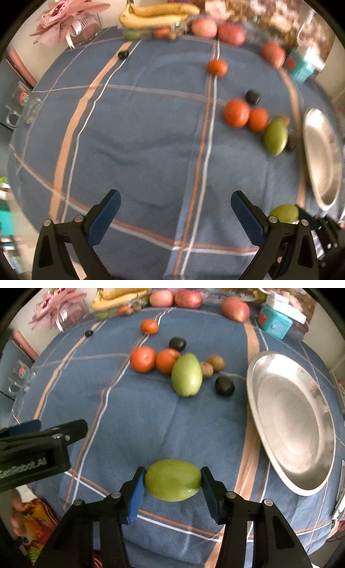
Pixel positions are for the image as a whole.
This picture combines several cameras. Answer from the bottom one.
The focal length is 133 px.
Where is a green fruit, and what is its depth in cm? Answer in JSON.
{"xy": [173, 479], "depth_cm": 9.9}
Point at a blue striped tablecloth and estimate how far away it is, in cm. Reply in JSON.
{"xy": [150, 421], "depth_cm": 15.9}
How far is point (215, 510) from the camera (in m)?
0.069
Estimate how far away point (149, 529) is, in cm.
12.7
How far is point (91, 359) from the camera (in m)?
0.205
